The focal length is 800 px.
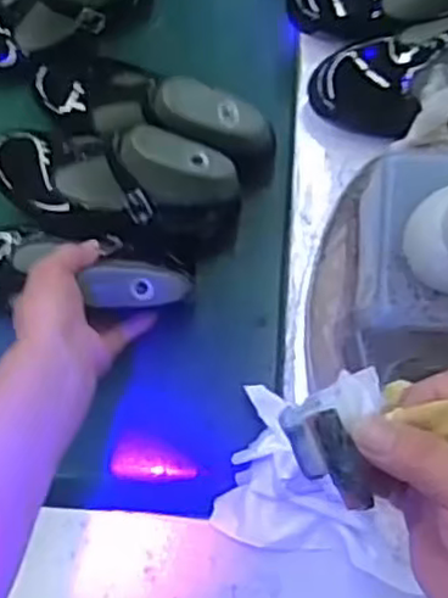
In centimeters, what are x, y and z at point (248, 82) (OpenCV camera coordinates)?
(2.1, -19.7, 75.4)

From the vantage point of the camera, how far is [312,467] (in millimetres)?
396

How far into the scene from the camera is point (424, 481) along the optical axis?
1.217 ft

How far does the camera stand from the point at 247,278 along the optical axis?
722mm

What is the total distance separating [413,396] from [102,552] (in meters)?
0.33

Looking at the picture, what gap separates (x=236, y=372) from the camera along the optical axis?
722mm

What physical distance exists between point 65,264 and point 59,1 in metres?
0.25

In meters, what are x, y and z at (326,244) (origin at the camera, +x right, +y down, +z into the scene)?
(0.081, -0.043, 0.659)

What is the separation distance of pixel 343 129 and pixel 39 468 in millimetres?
376

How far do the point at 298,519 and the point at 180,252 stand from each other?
236 mm

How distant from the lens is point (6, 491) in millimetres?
438

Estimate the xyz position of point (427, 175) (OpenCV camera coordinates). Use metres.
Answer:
(0.131, -0.079, 0.546)

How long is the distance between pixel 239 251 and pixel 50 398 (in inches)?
10.35

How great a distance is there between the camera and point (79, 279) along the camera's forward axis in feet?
2.03

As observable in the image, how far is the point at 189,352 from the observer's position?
2.362 ft

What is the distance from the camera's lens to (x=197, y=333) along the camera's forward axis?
28.39 inches

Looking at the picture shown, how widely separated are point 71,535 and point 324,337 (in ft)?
0.85

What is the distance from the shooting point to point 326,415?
38.5 cm
